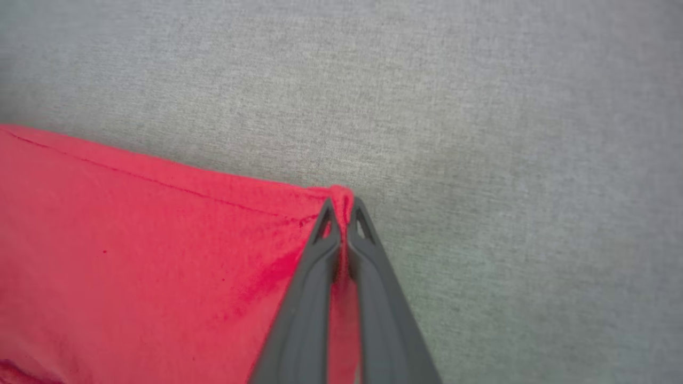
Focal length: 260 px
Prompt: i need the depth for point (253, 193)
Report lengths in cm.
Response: 14.1 cm.

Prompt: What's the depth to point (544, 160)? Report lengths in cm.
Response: 13.3 cm.

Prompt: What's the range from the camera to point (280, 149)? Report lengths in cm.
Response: 14.8 cm.

